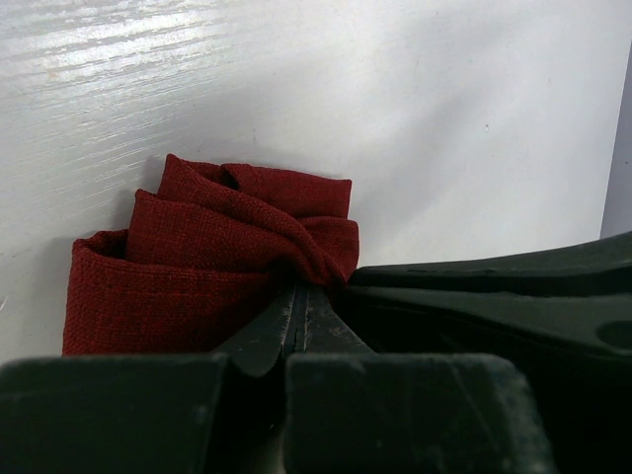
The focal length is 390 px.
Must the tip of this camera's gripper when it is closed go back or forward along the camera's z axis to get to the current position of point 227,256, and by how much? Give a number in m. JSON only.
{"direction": "back", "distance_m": 0.038}

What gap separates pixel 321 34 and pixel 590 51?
0.980ft

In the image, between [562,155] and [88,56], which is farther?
[562,155]

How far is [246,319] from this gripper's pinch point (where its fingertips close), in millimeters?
35

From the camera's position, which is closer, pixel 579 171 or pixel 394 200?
pixel 394 200

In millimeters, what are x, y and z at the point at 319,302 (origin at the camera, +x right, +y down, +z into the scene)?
(0, 17, 112)

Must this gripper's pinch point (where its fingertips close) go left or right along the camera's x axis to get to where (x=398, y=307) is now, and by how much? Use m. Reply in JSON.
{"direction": "right", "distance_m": 0.028}

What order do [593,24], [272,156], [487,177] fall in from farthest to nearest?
[593,24] → [487,177] → [272,156]

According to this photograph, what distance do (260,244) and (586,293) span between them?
0.295 ft

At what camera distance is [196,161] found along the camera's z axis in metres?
0.12

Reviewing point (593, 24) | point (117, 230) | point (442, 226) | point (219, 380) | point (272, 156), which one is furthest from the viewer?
point (593, 24)

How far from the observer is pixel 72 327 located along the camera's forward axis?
0.10 metres

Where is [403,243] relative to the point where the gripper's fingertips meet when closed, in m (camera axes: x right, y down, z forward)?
(0.052, -0.016, 0.059)

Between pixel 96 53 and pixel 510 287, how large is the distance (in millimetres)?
129

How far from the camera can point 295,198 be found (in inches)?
5.39

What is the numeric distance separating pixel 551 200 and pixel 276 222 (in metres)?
0.32

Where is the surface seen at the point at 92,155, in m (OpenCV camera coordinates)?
(-0.061, -0.024, 0.104)

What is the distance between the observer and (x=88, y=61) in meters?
0.10

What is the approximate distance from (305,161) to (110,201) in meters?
0.07

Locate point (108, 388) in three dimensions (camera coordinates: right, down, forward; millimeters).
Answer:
(-18, 12, 32)

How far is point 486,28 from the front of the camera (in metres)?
0.21

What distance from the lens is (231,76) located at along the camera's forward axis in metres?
0.12

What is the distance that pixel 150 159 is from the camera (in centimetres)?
11.4

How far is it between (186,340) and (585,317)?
0.10 m

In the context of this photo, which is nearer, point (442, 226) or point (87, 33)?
point (87, 33)

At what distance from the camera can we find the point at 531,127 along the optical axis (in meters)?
0.28

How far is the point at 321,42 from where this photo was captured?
0.471 ft
